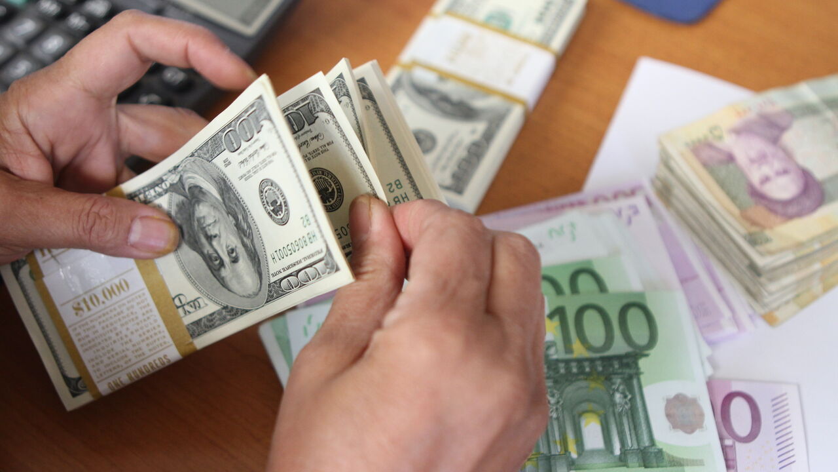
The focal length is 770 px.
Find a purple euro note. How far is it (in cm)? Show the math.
Pixel: (679, 255)
Endpoints: (482, 215), (739, 328)
Apparent span = √((739 − 482)² + (328 − 215)²) = 281 px
Actual span ≈ 10.5 cm
Depth = focal length × actual span ÷ apparent span = 770 × 10.5 ÷ 281 = 28.8 cm
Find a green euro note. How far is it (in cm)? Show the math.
Pixel: (591, 276)
Endpoints: (541, 278), (639, 275)
Apparent span = √((639 − 541)² + (278 − 275)²) = 98 px
Actual span ≈ 3.5 cm
Depth = focal length × actual span ÷ apparent span = 770 × 3.5 ÷ 98 = 27.5 cm
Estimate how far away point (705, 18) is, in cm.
33.4
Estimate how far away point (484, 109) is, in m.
0.313
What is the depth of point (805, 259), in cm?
27.9
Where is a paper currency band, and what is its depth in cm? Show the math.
Pixel: (156, 297)
Endpoints: (45, 305), (182, 322)
Apparent span = √((182 − 45)² + (322 − 305)²) = 138 px
Actual span ≈ 4.5 cm
Depth = focal length × actual span ÷ apparent span = 770 × 4.5 ÷ 138 = 25.1 cm
